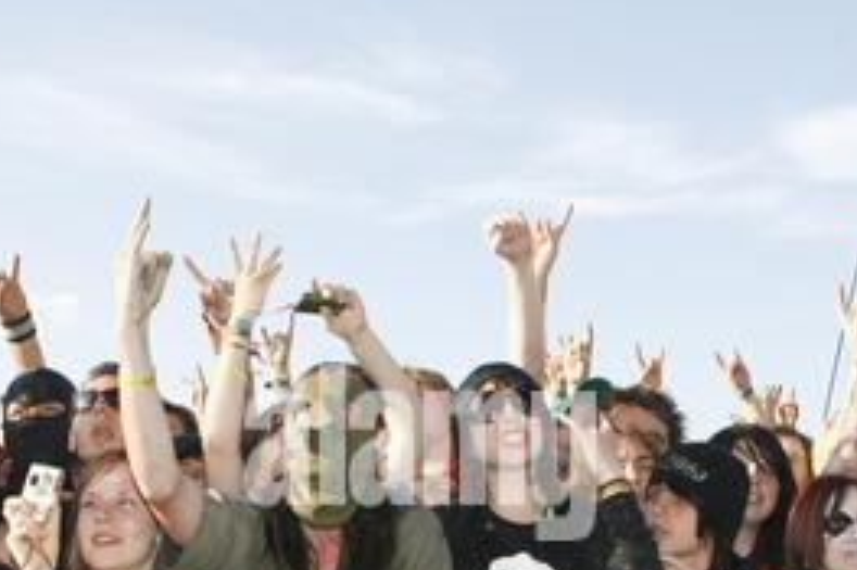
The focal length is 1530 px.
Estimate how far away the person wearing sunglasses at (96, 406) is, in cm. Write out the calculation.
Endpoints: (92, 367), (97, 457)
Physical span ~ 33.5 cm
Apparent span = sqrt((97 - 92)**2 + (457 - 367)**2) = 90 px
Distance from the camera = focal length * physical span / apparent span = 1530 * 33.5 / 90 = 569.5 cm
